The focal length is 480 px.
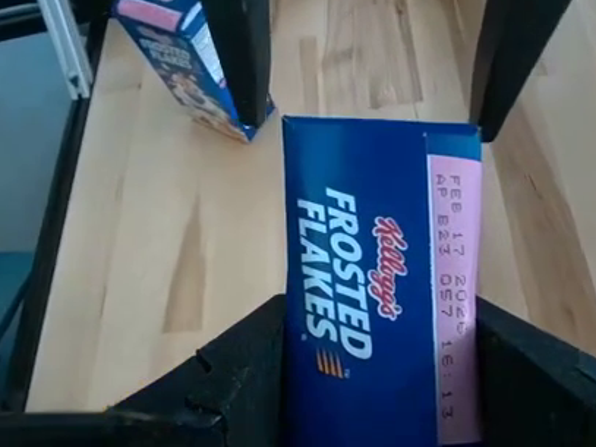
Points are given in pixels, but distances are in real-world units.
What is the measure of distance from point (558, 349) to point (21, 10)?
2.143 ft

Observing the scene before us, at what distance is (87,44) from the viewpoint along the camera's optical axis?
529mm

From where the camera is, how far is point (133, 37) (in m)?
0.359

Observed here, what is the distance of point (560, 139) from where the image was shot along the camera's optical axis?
0.345 metres

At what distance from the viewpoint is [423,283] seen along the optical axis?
0.088 metres

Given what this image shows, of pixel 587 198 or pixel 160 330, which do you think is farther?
pixel 160 330

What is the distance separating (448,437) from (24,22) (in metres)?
0.635

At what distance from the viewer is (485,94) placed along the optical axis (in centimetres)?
9.9

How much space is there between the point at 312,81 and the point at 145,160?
16.5cm

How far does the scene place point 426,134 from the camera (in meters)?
0.096

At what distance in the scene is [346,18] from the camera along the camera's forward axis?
45.3cm

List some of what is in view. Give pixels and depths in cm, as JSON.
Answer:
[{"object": "cereal box", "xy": [302, 384], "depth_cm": 8.6}]

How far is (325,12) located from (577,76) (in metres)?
0.237

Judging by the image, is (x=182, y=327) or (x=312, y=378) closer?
(x=312, y=378)

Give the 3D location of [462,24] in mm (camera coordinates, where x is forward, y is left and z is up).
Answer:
(416, -147, 178)

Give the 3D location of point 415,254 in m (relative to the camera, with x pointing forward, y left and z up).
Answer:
(0.089, -0.022, -0.006)

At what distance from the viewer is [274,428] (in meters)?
0.086

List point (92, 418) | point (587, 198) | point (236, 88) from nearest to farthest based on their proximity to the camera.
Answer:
point (92, 418) < point (236, 88) < point (587, 198)
